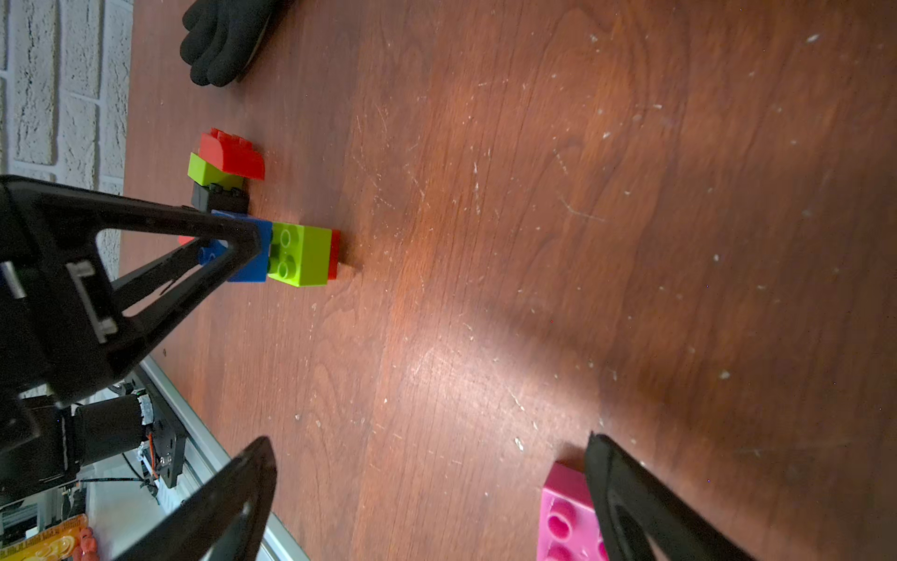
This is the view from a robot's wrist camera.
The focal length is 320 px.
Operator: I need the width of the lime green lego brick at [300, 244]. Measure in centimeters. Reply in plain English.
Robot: The lime green lego brick at [300, 244] measures 3.3 cm across.
